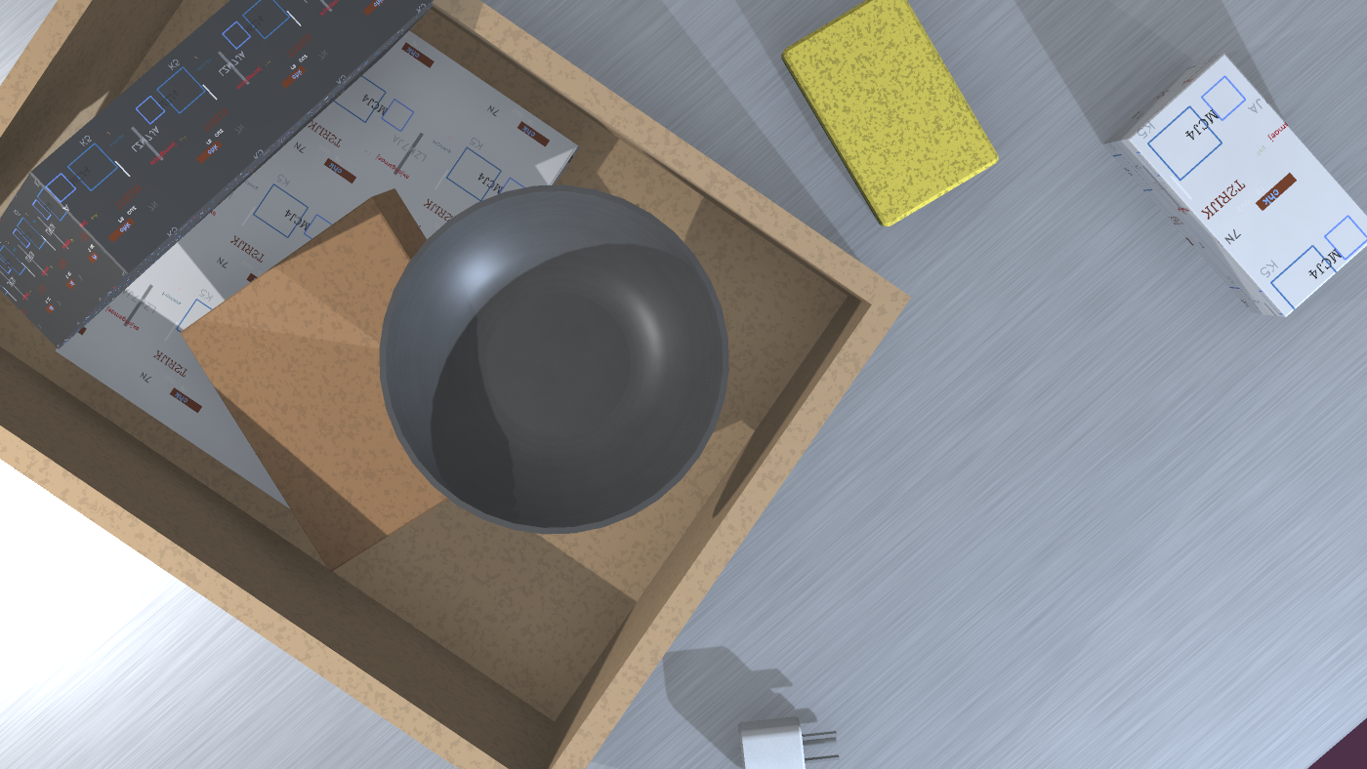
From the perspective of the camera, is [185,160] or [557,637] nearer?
[185,160]

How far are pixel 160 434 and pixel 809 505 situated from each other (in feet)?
1.130

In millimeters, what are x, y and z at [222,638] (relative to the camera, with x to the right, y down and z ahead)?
(-245, 135, 1379)

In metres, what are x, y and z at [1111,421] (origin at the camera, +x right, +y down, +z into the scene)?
(0.226, 0.019, 1.374)

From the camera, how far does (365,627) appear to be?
1.297 metres

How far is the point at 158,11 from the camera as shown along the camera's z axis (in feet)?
4.338

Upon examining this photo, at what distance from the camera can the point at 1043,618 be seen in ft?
4.527

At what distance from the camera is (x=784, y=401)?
1312mm

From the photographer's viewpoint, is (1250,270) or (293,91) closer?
(293,91)

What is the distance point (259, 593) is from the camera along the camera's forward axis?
1219 mm

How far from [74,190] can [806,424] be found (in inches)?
13.64

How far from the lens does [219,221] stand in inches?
52.64

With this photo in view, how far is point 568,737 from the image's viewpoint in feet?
4.048

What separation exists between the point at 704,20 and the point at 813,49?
0.064 metres

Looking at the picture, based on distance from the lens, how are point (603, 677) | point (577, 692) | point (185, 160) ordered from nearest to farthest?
point (185, 160)
point (603, 677)
point (577, 692)

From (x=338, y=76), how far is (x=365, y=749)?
0.407 meters

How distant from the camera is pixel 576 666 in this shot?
1377 mm

